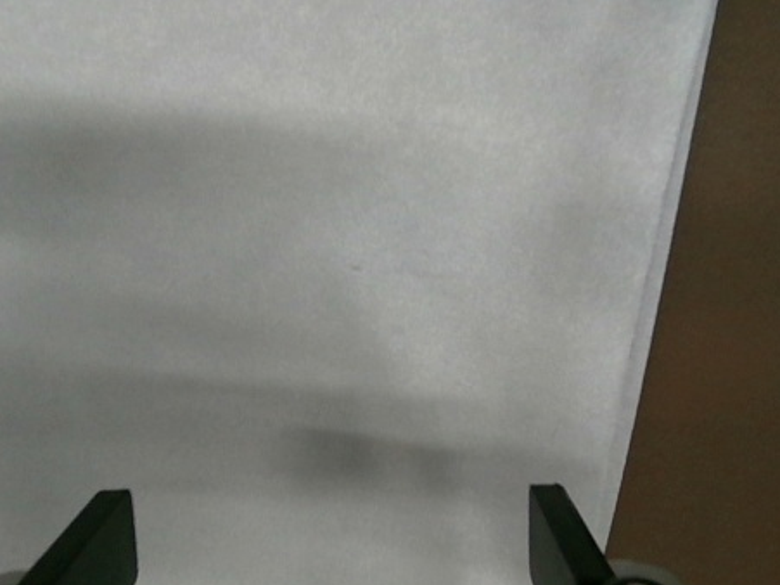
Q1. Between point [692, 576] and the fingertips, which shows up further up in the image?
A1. The fingertips.

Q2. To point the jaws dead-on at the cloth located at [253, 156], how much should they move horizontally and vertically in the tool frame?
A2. 2.3 cm to the left, then 8.3 cm up.

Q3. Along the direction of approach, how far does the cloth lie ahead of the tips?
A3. 3.0 cm.

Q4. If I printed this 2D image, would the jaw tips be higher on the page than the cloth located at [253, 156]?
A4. No.

